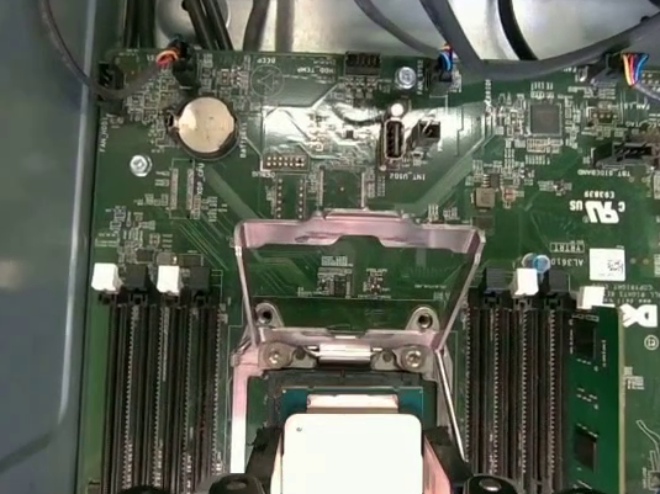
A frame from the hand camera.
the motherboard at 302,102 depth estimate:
0.177 m
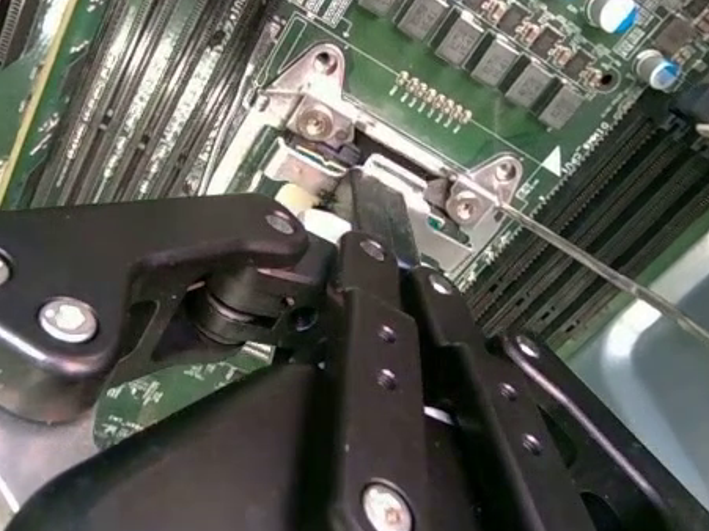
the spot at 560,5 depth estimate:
0.144 m
